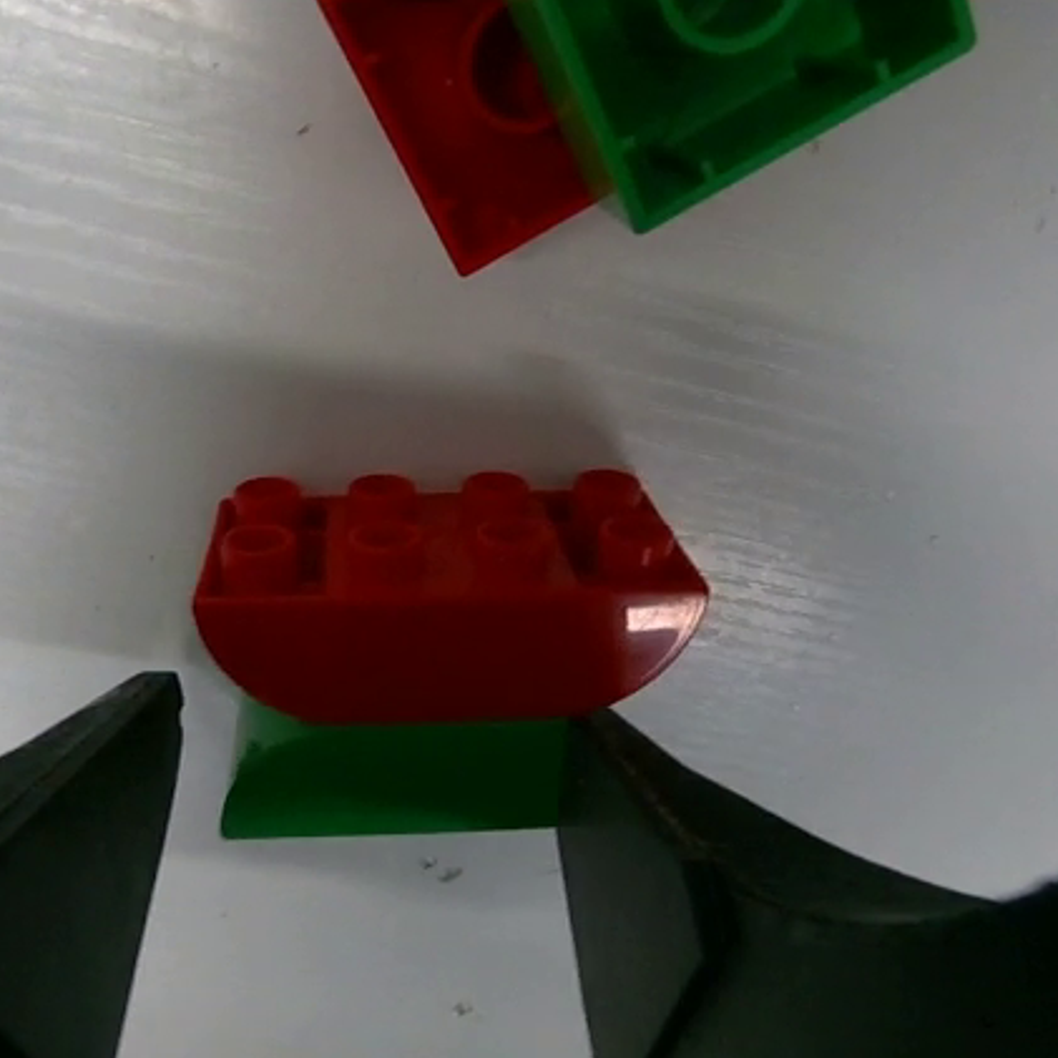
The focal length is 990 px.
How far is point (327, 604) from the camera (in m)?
0.118
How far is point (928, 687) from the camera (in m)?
0.168
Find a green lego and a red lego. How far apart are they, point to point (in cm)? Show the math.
Green lego: pixel (684, 84), depth ≈ 8.9 cm
Red lego: pixel (493, 599), depth ≈ 11.8 cm
Gap across the image ≈ 4.9 cm
Depth gap = 11.8 - 8.9 = 2.9 cm
Straight-line distance = sqrt(gap across the image^2 + depth gap^2) = sqrt(4.9^2 + 2.9^2) = 5.7 cm
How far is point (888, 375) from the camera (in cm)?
14.1
